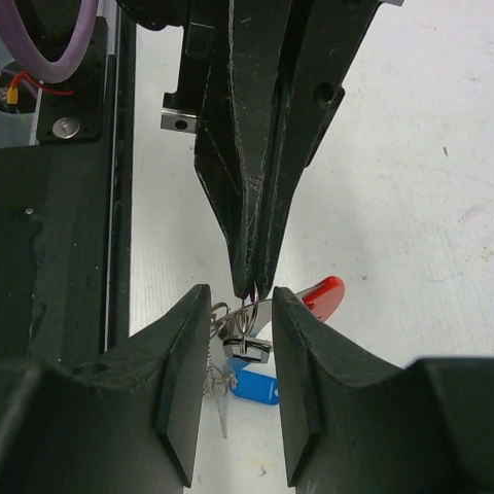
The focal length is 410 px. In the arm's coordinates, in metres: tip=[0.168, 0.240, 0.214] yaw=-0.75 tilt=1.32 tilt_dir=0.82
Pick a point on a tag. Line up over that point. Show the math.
Tag: at (254, 386)
Spot straight below the gripper: (241, 378)
Error right in the image ~ 0.010 m
Error up in the image ~ -0.007 m
Image right, in the arm's axes = (cos(yaw), sin(yaw)) = (cos(-0.75), sin(-0.75)) = (0.732, -0.682)
Image up, in the arm's axes = (-sin(yaw), cos(yaw)) = (0.682, 0.732)
Move = error right * image right + error up * image up = 0.010 * (0.732, -0.682) + (-0.007) * (0.682, 0.732) = (0.003, -0.012) m
Goal = tip + move = (0.168, 0.240) + (0.003, -0.012) = (0.171, 0.228) m
Distance to move = sqrt(0.003**2 + (-0.012)**2) = 0.012 m
Lined up before moving (within 0.02 m)? 0.012 < 0.02, so yes
